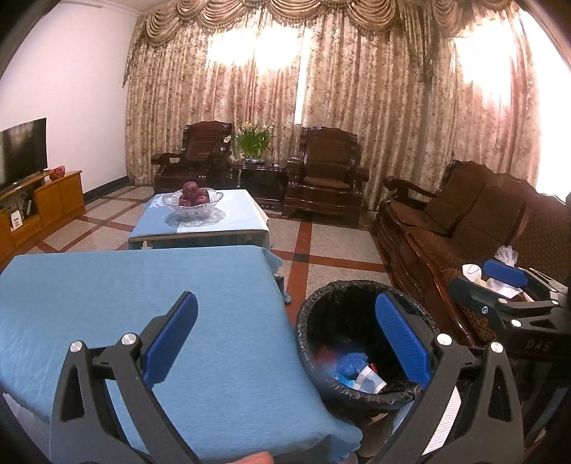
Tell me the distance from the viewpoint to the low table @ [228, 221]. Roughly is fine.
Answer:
0.9 meters.
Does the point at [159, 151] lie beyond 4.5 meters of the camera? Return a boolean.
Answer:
False
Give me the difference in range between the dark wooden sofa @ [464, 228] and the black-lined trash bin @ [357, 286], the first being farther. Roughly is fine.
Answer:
0.7 meters.
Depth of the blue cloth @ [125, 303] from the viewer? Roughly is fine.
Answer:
0.4 meters.
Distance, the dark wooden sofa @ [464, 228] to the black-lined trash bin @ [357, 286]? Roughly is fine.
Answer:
1.3 meters.
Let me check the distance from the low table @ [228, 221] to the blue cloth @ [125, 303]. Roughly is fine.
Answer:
0.5 meters.
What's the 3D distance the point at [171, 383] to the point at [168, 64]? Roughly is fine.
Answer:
4.0 meters.
